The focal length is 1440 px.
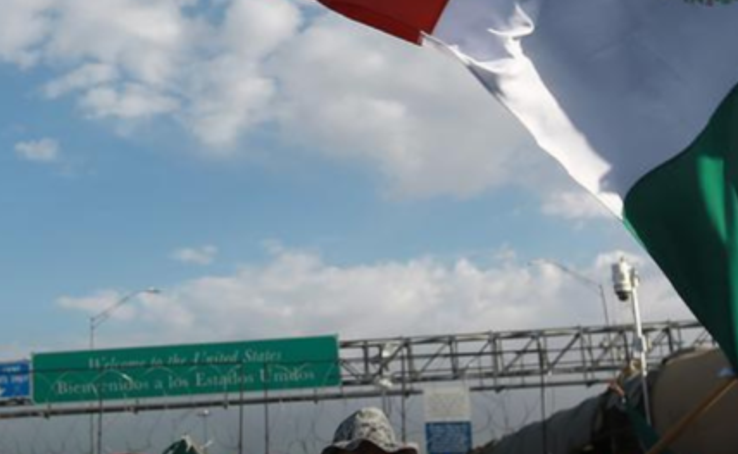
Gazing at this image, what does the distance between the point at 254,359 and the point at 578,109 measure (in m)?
32.5

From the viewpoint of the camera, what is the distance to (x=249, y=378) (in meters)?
37.3

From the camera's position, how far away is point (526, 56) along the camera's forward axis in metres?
5.59

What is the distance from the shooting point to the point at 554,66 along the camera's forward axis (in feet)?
18.1

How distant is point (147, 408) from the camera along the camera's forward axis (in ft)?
119

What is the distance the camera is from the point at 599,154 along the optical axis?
5351 mm

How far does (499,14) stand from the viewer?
5.67 m

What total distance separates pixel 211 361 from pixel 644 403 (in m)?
17.5

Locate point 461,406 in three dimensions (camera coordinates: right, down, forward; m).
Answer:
(1.85, 3.67, 30.45)

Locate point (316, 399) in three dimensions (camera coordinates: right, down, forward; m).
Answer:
(-1.40, 4.49, 38.15)

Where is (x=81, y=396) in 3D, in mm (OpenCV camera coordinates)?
(-7391, 4371, 36943)

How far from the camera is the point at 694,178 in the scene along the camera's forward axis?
17.0 feet

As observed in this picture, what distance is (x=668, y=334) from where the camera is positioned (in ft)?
136

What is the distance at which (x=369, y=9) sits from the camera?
5882 mm
